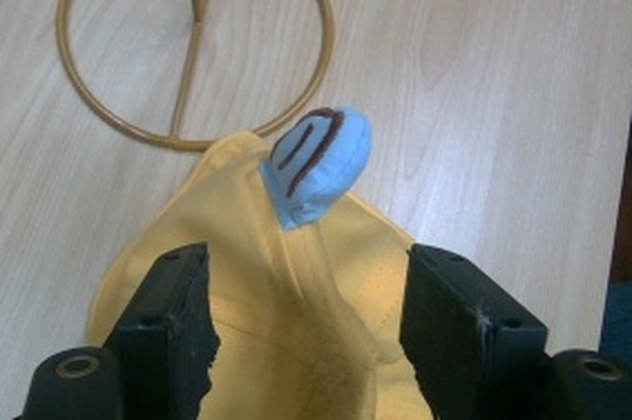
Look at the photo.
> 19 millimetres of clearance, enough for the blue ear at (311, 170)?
No.
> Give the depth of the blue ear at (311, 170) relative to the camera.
About 134 millimetres.
